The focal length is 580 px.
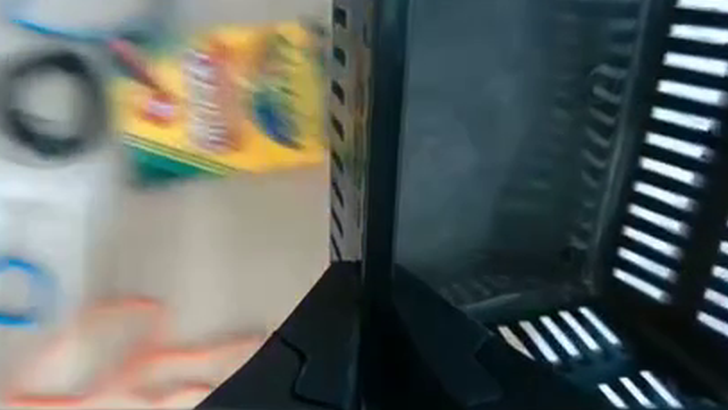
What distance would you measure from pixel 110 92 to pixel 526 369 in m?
0.25

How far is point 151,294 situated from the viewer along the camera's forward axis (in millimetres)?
279

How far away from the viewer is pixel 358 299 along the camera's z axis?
0.09 metres

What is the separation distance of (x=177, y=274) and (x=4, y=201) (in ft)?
0.28

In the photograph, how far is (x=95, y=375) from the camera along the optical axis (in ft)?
0.89

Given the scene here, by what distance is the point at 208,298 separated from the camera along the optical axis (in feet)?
0.95

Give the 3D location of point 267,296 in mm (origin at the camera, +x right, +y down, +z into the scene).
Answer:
(-51, 47, 302)

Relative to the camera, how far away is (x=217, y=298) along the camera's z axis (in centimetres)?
29.2

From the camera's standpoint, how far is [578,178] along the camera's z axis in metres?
0.20

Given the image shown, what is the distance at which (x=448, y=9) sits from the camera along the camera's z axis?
0.545 ft

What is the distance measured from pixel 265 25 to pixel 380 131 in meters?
0.22

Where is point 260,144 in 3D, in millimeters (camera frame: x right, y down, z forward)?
(-52, -30, 285)

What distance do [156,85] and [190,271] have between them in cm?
9.2

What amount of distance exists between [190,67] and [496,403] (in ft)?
0.81

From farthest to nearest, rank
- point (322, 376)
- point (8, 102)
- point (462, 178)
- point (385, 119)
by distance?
point (8, 102), point (462, 178), point (385, 119), point (322, 376)

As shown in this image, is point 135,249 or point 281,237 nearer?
point 135,249

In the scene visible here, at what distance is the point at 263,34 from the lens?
286 mm

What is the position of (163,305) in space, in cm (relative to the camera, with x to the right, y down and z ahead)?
(-10.0, 5.0, 28.2)

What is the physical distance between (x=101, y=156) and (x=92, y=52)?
1.94 inches

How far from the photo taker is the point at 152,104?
26.6 centimetres

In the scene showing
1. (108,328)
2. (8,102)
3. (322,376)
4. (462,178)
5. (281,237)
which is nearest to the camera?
(322,376)

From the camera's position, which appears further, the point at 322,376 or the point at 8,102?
the point at 8,102

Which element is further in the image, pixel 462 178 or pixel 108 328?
pixel 108 328
